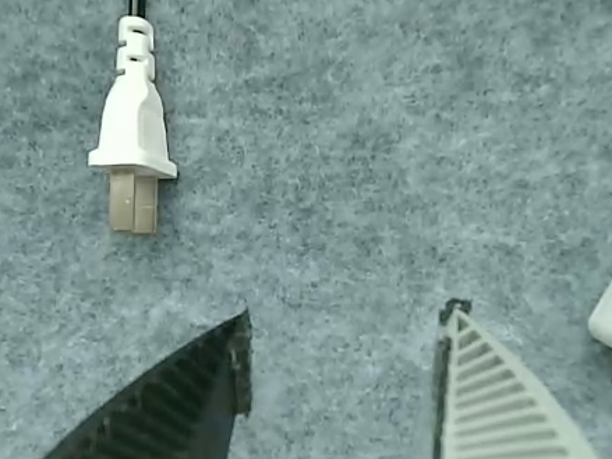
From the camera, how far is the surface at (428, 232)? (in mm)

I'd say 162 millimeters.

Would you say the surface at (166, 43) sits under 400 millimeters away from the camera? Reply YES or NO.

YES

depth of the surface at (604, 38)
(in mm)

About 158 millimeters from the camera.

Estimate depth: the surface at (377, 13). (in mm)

Roughly 159 millimeters from the viewpoint.

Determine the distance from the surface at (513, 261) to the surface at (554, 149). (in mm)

~29 millimeters

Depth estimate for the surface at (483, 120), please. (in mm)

I'd estimate 160 millimeters.

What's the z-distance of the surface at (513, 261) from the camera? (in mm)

Depth: 163 millimeters.

